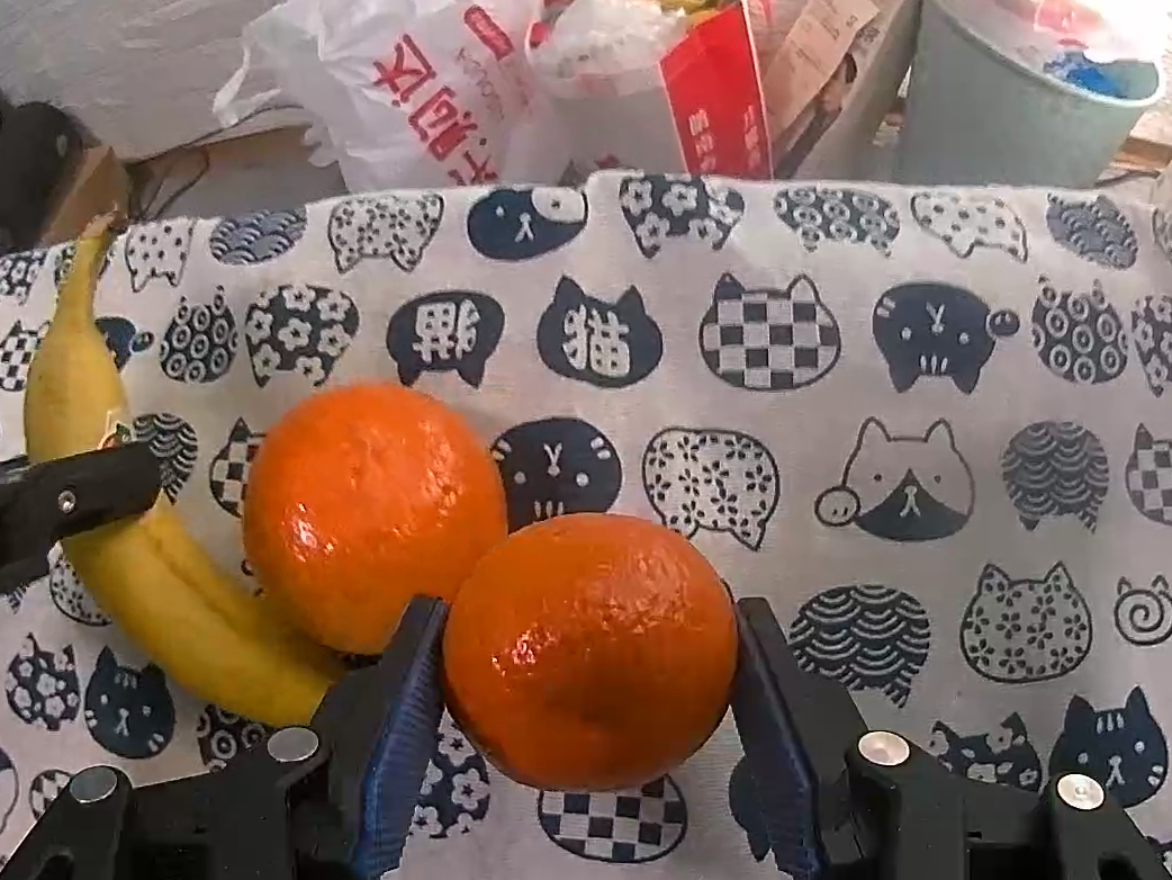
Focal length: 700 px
Could you tell me the width of the large orange at (588, 646)? (in millimetres) A rough figure will do.
Answer:
Roughly 44 millimeters.
Could you estimate how far the grey bin at (982, 117) is from the camera? (in millimetres) A rough figure will do.
Answer:
Around 469 millimeters.
Distance of the yellow banana at (213, 636) from the lens? (in millimetres) A rough figure will do.
Answer:
About 155 millimeters.
From where this photo was taken, how far away is the white plastic bag at (406, 56)? (in millimetres) A rough figure will do.
Answer:
About 541 millimeters.
